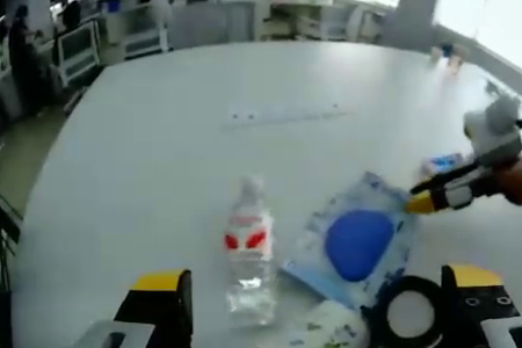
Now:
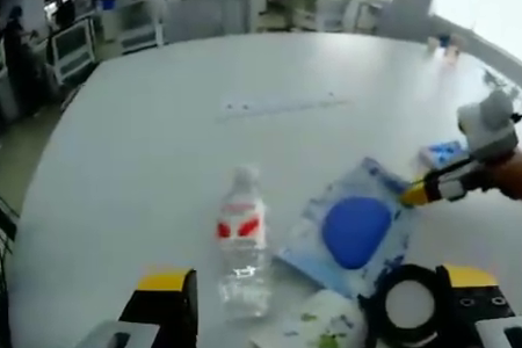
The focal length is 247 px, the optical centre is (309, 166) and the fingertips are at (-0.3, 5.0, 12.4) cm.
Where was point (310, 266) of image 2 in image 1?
[314, 278]
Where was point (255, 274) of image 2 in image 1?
[261, 285]
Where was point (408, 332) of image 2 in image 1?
[409, 341]
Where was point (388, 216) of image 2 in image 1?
[390, 228]
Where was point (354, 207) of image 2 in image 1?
[357, 219]
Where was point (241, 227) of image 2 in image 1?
[249, 240]
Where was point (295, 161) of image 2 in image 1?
[299, 173]
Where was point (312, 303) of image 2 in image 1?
[316, 313]
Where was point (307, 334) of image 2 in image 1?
[312, 343]
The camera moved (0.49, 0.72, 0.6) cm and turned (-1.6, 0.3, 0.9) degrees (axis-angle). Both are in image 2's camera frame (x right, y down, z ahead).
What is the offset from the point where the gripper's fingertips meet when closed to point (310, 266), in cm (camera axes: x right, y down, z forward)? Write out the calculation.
In image 1: (314, 278)
Lens distortion: small
With the camera's turn undone = (314, 278) rotated by (1.6, -0.3, -0.9) degrees = (314, 270)
Shift in x = 314 - 310 = 4 px, too small to triangulate
Depth by eye ≈ 24.5 cm
Right of the camera ≈ 0.1 cm
Down from the camera ≈ 10.5 cm
Offset = (right, down, depth) - fingertips = (0.1, 10.5, 24.5) - (-0.3, 5.0, 12.4) = (0.4, 5.5, 12.1) cm
Between the fingers? no
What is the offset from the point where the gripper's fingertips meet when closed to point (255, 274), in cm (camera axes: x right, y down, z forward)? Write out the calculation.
In image 1: (261, 285)
Lens distortion: too large to triangulate
Depth by eye ≈ 23.5 cm
Right of the camera ≈ -5.6 cm
Down from the camera ≈ 11.2 cm
Offset = (right, down, depth) - fingertips = (-5.6, 11.2, 23.5) - (-0.3, 5.0, 12.4) = (-5.3, 6.2, 11.1) cm
Between the fingers? no
